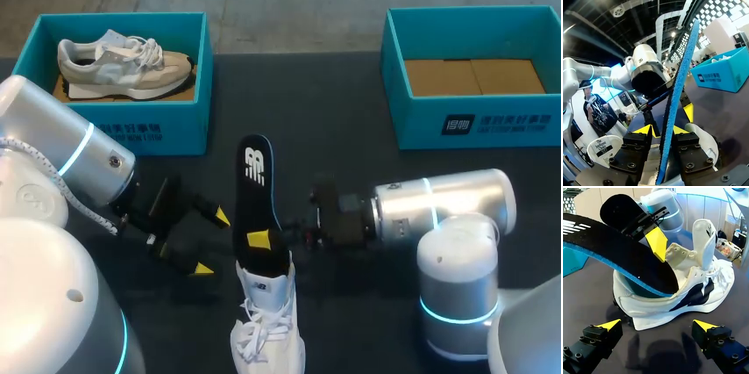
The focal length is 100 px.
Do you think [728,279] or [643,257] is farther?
[728,279]

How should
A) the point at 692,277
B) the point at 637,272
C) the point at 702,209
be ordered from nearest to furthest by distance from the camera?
1. the point at 637,272
2. the point at 692,277
3. the point at 702,209

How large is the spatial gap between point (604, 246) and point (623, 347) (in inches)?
7.06

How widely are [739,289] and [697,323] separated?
244 mm

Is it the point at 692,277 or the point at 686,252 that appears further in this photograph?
the point at 686,252

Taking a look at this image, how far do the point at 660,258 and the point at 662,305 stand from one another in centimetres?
6.6

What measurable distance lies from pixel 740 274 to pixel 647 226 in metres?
0.351

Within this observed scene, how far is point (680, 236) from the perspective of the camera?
50.4cm

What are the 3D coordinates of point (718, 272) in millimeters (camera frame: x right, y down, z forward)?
(116, -17, 157)

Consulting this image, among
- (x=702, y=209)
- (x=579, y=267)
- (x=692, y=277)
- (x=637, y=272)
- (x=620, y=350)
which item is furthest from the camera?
(x=702, y=209)

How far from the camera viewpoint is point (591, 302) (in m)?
0.235

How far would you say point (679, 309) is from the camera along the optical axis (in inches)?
6.66

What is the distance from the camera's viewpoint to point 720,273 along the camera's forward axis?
162 mm

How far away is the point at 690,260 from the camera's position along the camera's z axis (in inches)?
6.76

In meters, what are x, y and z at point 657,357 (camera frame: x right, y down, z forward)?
(0.002, 0.136, 0.137)

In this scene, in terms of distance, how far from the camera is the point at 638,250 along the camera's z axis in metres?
0.098

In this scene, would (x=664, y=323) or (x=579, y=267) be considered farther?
(x=579, y=267)

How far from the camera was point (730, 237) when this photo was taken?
1.908 metres

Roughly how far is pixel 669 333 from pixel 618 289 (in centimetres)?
12.5

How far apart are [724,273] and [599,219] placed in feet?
8.703

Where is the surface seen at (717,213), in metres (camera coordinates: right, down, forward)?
(1.568, -1.753, 1.711)

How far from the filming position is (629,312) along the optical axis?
0.146m

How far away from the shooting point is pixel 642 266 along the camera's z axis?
9.3 cm
